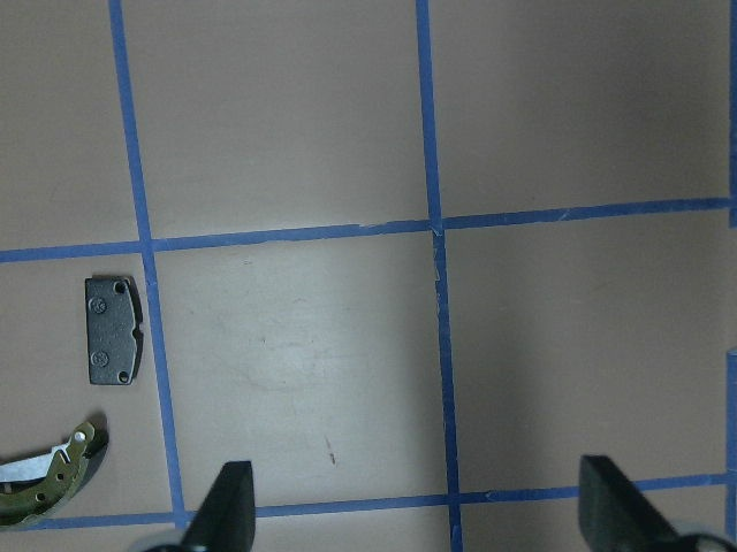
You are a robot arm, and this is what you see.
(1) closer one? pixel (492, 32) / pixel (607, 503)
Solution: pixel (607, 503)
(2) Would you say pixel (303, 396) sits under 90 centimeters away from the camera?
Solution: yes
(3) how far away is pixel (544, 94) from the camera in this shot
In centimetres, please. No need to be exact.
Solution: roughly 42 centimeters
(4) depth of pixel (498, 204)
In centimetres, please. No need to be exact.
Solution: roughly 43 centimeters
